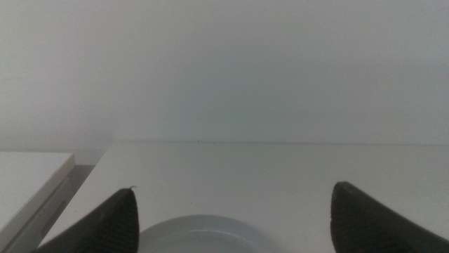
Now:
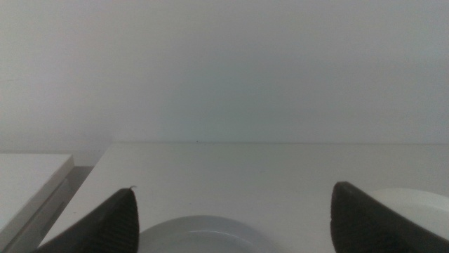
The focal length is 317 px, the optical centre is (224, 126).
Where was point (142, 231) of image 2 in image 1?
[142, 231]
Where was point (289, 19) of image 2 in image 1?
[290, 19]
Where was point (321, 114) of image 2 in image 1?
[322, 114]
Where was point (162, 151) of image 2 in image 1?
[163, 150]
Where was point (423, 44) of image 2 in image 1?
[424, 45]
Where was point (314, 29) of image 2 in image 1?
[315, 29]
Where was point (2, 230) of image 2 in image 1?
[3, 229]
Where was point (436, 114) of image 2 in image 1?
[436, 114]
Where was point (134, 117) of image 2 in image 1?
[135, 116]
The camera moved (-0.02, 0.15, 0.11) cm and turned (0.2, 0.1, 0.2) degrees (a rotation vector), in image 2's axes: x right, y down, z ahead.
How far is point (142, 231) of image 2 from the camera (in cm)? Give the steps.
In image 1: (142, 231)
Lens distortion: small
Without the rotation = (142, 231) rotated by (-0.2, -0.1, -0.2) degrees = (142, 233)
Shift in y = 233 − 231 = 2 px, too small to triangulate
Depth by eye ≈ 40.3 cm
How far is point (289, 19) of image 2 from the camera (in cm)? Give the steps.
In image 1: (290, 19)
Lens distortion: small
Without the rotation = (290, 19) rotated by (-0.2, -0.1, -0.2) degrees = (289, 20)
Shift in y = 20 − 19 = 1 px, too small to triangulate
Depth by eye ≈ 56.5 cm
